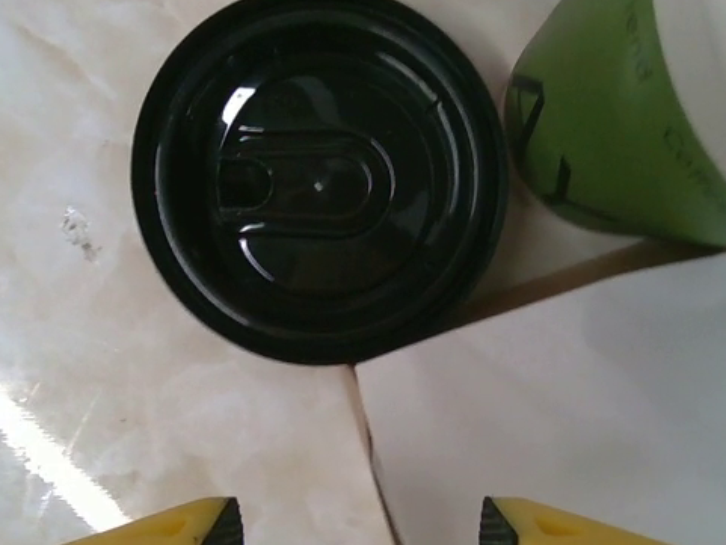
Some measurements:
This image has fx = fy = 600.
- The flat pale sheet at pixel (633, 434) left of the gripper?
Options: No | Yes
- No
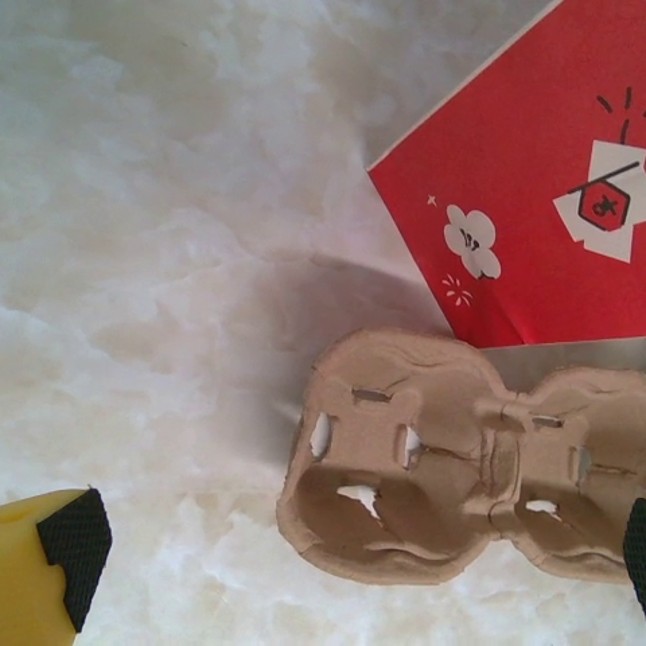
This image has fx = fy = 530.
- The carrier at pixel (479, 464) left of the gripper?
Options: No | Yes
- No
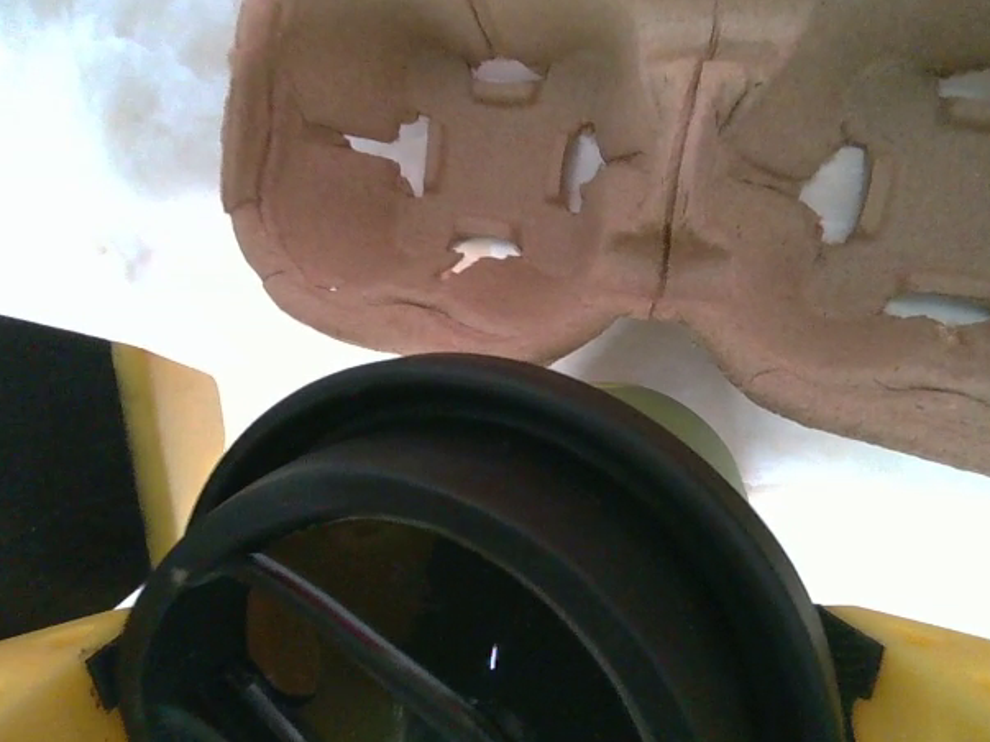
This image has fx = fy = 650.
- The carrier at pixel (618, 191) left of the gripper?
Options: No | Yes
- No
